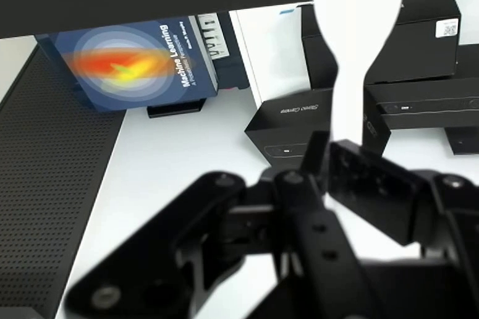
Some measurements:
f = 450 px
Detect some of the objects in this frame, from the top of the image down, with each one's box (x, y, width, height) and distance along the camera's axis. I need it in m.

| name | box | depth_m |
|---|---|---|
| blue book | [36, 17, 182, 94] | 0.784 |
| black box | [245, 88, 145, 81] | 0.717 |

